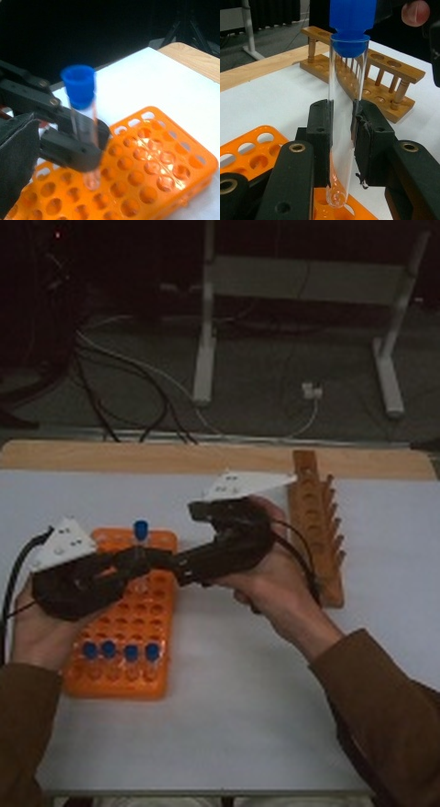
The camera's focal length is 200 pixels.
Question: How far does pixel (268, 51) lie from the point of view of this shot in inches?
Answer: approximately 74.5 inches

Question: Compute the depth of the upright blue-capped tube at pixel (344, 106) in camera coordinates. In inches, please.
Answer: approximately 2.9 inches

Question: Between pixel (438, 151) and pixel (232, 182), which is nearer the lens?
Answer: pixel (232, 182)

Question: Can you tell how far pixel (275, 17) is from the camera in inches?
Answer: approximately 90.7 inches

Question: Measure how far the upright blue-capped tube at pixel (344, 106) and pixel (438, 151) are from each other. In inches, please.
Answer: approximately 10.9 inches

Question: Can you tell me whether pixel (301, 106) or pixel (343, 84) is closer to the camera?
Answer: pixel (343, 84)

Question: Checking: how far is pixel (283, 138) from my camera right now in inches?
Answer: approximately 8.6 inches

